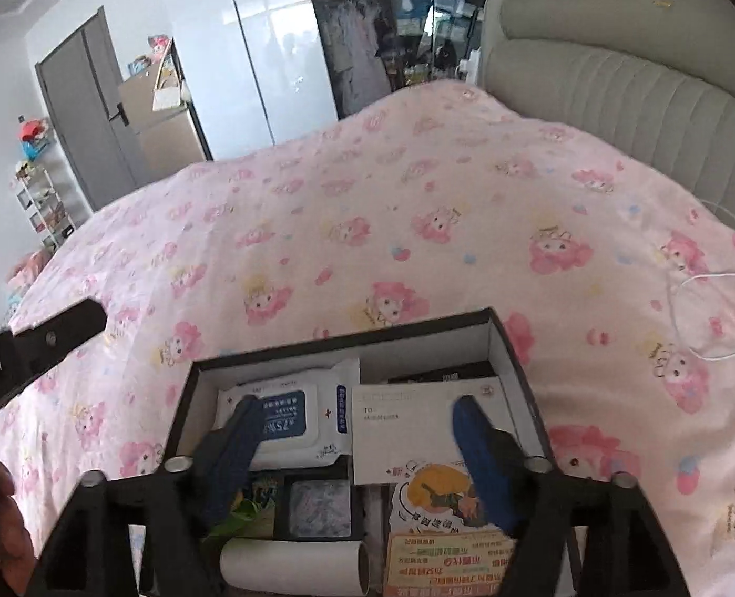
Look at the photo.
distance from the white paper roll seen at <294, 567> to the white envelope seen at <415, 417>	6 inches
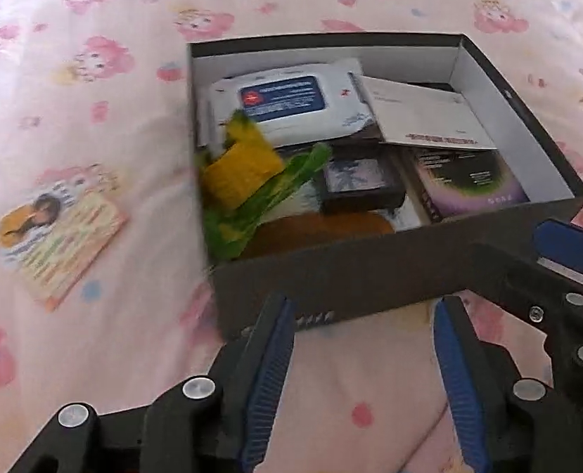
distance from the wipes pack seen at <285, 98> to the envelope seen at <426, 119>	5 inches
